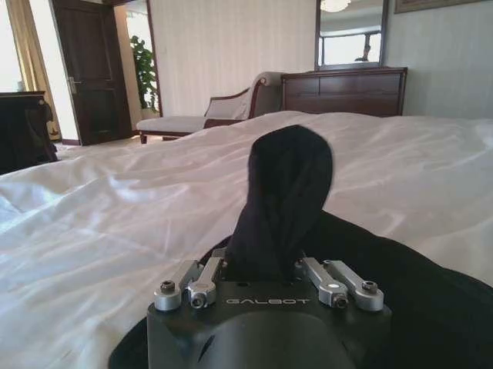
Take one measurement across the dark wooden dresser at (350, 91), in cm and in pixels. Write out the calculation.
Real size: about 112.8 cm
Edge pixels: (283, 91), (404, 91)
Apparent size = 404 - 283 = 121 px
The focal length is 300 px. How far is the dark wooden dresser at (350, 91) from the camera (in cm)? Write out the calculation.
Depth = focal length * real size / apparent size = 300 * 112.8 / 121 = 279.7 cm
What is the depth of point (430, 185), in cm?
48.6
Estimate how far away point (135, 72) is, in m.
5.029
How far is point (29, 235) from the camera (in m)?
0.386
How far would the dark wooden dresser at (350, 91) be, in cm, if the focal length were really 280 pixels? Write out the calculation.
Depth = focal length * real size / apparent size = 280 * 112.8 / 121 = 261.0 cm
